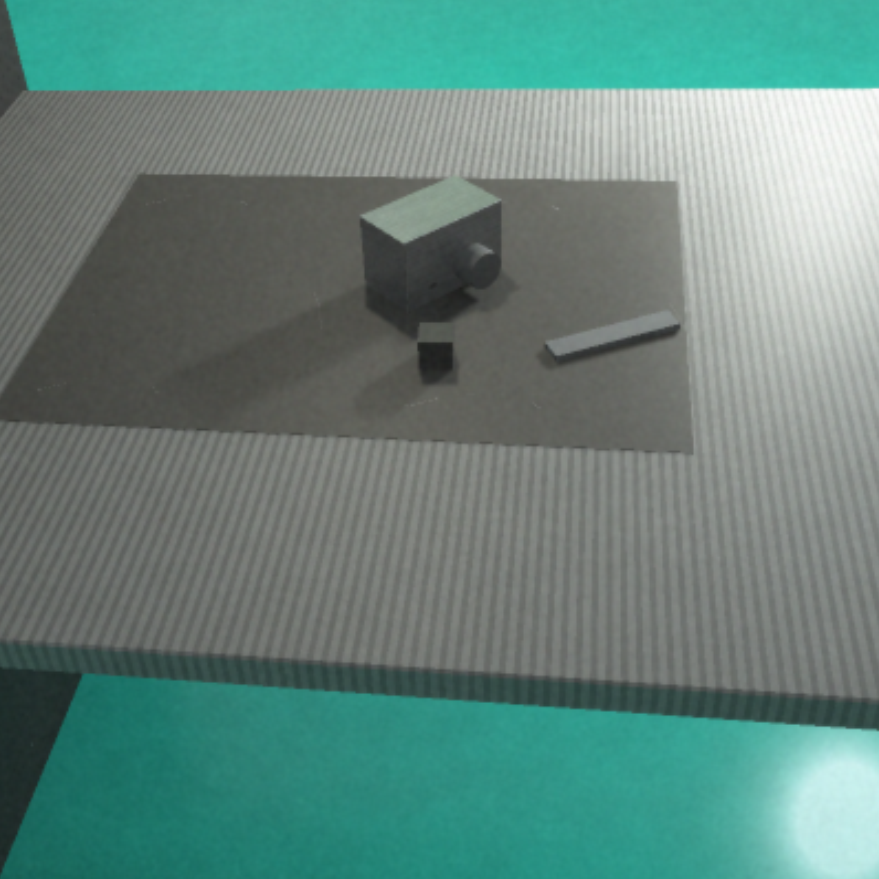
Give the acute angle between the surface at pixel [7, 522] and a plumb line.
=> Roughly 90°.
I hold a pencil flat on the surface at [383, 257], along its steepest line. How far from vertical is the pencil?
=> Roughly 0°.
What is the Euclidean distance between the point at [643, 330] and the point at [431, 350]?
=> Roughly 0.182 m.
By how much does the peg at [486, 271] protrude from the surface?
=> Roughly 0.024 m.
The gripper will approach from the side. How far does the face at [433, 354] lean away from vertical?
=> Roughly 1°.
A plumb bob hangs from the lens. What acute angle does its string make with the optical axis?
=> Roughly 50°.
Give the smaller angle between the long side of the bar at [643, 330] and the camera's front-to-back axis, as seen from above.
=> Roughly 70°.
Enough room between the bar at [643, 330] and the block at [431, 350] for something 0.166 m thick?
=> No.
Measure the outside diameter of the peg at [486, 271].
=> Roughly 0.035 m.
